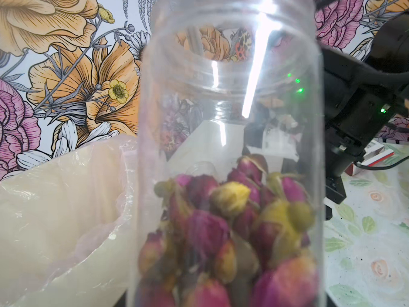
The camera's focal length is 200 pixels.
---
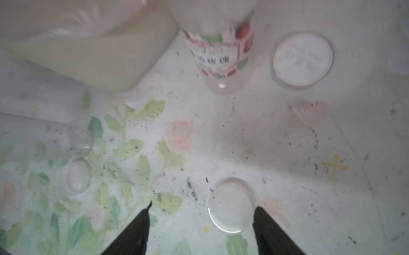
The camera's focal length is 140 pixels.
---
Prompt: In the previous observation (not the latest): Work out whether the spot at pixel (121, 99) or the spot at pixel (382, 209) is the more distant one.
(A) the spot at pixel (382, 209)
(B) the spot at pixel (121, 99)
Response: B

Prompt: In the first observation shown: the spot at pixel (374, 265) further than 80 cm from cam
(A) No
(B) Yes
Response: A

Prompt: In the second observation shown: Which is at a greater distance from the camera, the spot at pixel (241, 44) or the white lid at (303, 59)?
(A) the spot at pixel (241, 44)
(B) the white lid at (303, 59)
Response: B

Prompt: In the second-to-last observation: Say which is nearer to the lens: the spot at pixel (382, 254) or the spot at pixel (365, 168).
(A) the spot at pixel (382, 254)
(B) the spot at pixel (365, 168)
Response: A

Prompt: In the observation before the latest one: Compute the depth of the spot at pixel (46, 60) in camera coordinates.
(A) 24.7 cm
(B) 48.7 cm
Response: B

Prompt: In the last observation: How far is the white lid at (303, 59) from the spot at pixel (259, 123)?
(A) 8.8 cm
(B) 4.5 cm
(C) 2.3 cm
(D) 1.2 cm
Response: A

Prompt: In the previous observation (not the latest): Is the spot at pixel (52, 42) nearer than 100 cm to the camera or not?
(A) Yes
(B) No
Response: A

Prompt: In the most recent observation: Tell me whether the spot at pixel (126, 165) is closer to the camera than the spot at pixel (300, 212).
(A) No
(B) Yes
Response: A

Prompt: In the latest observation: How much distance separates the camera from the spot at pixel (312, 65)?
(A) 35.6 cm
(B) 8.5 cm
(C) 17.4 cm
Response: C

